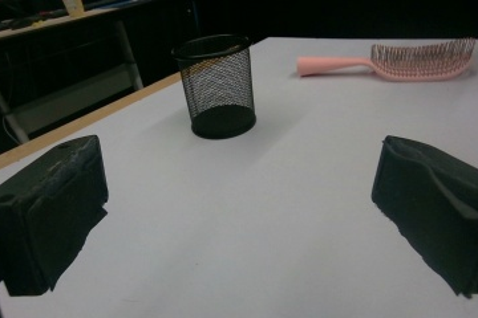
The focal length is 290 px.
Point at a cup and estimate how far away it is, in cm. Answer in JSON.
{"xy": [211, 56], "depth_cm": 28.9}
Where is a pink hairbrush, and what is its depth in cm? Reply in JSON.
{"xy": [434, 62], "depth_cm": 42.3}
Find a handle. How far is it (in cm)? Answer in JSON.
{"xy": [312, 65], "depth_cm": 46.6}
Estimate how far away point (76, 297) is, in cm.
19.0
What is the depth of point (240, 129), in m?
0.34
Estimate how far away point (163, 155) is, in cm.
33.1
